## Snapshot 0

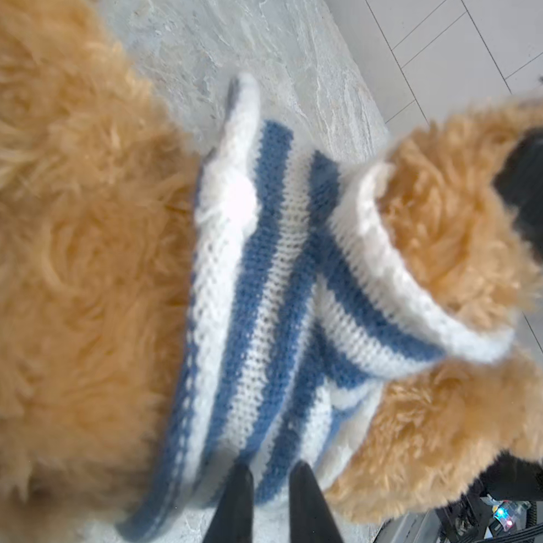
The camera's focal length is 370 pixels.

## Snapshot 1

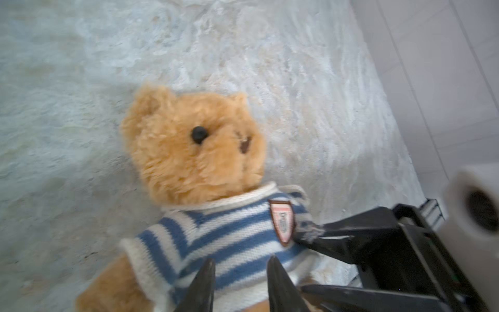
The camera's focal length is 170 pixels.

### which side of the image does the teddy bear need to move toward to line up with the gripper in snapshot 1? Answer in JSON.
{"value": "right"}

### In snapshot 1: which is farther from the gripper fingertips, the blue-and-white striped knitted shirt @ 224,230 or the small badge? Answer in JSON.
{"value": "small badge"}

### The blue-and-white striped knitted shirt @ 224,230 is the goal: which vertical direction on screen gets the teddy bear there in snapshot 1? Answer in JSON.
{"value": "down"}

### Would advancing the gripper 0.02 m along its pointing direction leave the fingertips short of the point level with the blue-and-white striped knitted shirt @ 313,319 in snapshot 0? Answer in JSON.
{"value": false}

